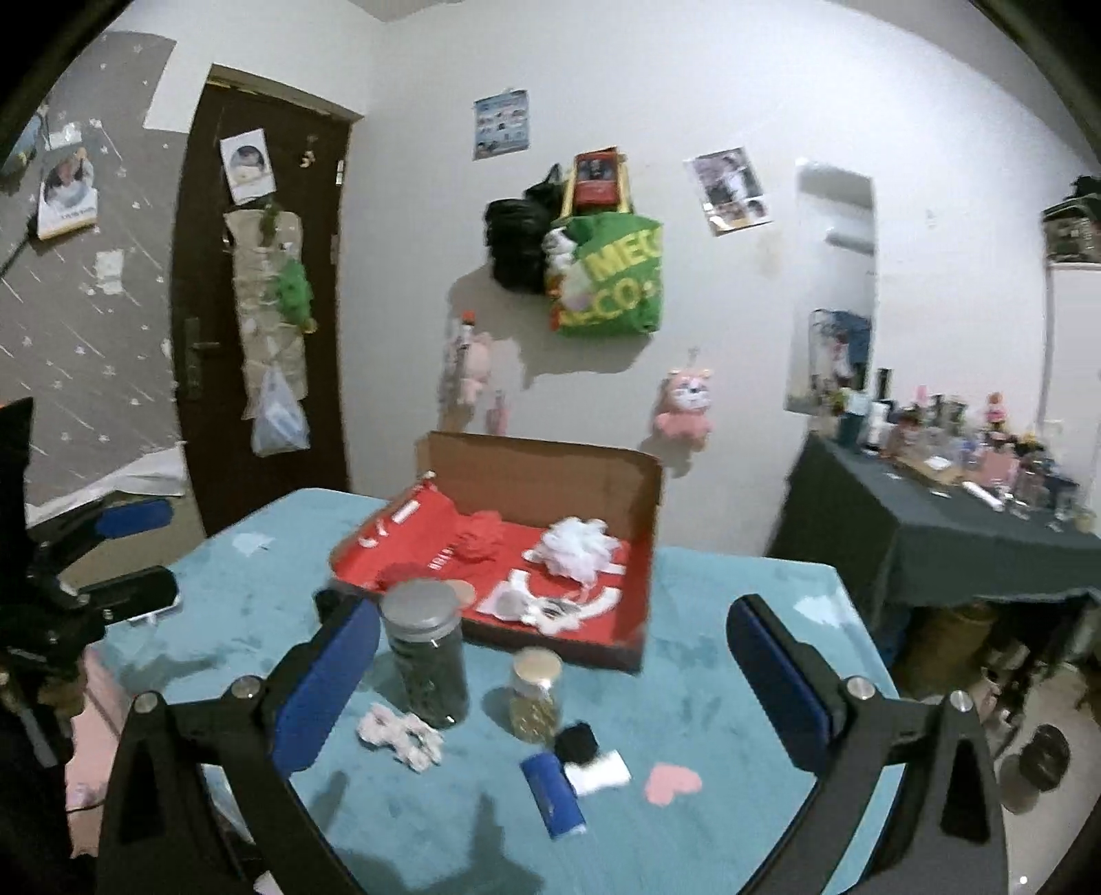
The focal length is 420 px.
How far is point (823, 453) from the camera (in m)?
1.04
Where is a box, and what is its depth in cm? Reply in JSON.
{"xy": [537, 482], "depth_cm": 61.0}
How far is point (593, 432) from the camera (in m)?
1.41
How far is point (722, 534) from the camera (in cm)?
140.7
